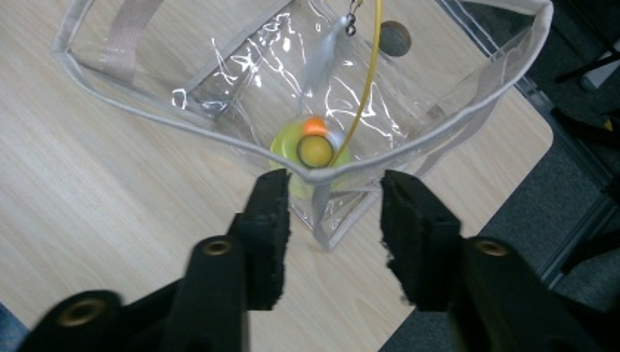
What depth would a depth sensor at the camera report for the floor at (577, 182), in centimeters? Leave out the unit.

117.0

Quick one: depth of the toy at (316, 148), in centimeters? Leave out the unit.

32.9

i need the depth for the bag at (239, 65)
Report lengths in centimeters. Leave out the unit.

37.4

